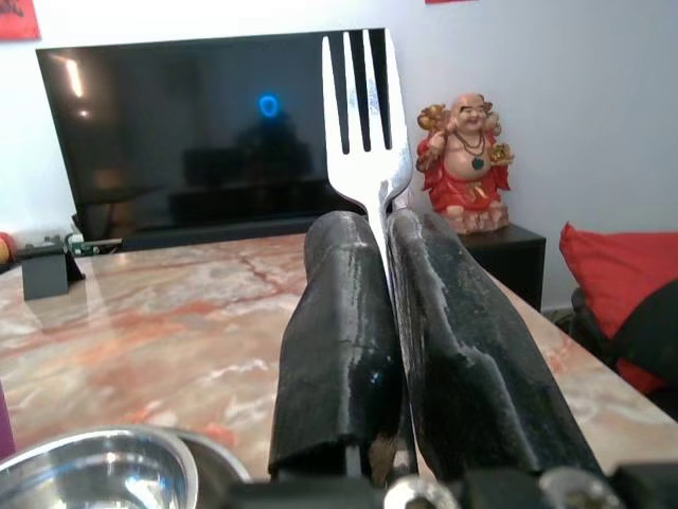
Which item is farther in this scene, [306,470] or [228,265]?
[228,265]

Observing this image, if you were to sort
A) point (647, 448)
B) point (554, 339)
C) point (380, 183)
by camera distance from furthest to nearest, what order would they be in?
1. point (554, 339)
2. point (647, 448)
3. point (380, 183)

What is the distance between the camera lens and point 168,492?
9.22 inches

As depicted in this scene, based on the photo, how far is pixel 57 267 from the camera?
27.45 inches

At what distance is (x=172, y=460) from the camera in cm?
24.4

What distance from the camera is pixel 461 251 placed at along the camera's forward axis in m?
0.078

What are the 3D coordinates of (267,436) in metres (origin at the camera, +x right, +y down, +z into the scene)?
(-0.054, 0.144, 0.325)

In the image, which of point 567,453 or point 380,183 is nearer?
point 567,453

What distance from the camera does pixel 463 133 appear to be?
1421 mm

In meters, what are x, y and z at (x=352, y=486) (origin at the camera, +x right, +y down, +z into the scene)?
(0.002, 0.037, 0.065)

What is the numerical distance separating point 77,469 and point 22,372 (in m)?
0.269

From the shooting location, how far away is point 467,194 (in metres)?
1.449

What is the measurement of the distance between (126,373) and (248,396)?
14.8 cm

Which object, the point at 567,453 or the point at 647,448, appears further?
the point at 647,448

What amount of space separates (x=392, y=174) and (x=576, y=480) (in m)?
0.077

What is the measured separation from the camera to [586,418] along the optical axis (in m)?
0.321

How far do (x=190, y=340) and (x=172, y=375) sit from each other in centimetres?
7.3

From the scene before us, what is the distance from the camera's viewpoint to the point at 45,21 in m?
1.375

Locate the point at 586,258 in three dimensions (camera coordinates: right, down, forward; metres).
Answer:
(0.534, 0.019, 0.905)

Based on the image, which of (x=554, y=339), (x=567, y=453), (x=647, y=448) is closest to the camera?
(x=567, y=453)

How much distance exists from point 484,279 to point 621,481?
0.040m

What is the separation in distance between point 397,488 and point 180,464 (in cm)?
21.1

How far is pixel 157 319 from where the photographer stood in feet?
1.842
